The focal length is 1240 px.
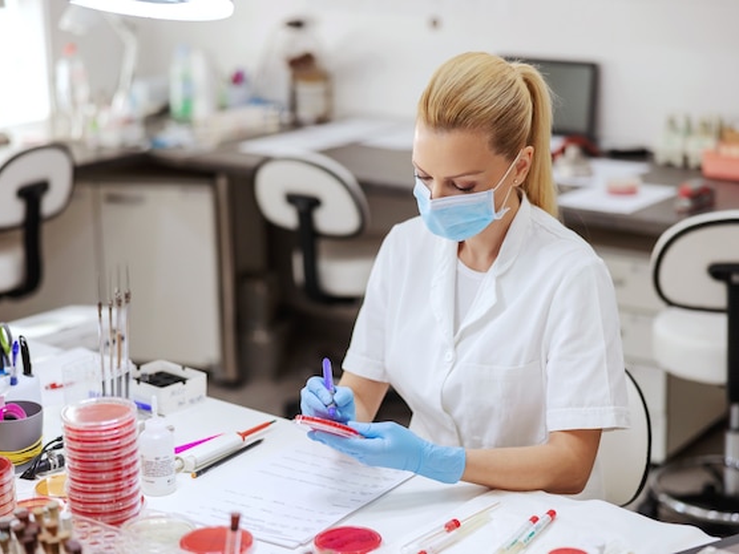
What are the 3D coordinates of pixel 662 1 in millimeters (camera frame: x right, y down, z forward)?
(850, -798, 3598)

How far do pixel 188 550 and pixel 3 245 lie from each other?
7.73ft

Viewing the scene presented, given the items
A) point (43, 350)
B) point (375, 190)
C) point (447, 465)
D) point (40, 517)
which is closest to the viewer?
point (40, 517)

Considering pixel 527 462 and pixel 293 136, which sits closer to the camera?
pixel 527 462

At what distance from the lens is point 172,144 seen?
3.92 m

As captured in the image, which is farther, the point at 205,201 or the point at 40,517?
the point at 205,201

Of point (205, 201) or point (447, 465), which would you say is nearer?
point (447, 465)

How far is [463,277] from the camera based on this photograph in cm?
200

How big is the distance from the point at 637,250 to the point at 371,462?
5.84 ft

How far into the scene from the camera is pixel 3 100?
4.25 m

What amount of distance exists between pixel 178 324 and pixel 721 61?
6.10ft

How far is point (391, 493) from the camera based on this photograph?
1.73 meters

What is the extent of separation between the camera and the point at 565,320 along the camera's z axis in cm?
184

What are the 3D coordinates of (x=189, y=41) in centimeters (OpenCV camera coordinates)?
(-68, -88, 464)

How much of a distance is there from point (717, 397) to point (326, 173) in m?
1.26

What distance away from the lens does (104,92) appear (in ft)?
14.7

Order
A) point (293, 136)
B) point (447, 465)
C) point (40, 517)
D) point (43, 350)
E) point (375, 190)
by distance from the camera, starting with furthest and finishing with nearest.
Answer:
point (293, 136)
point (375, 190)
point (43, 350)
point (447, 465)
point (40, 517)

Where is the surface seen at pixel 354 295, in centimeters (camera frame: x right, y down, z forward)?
(-4, 5, 353)

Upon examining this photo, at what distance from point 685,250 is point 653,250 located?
328mm

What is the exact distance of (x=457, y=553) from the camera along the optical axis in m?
1.55

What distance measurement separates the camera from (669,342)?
2886 mm

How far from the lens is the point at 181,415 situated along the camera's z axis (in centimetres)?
199

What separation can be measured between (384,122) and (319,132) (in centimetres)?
24
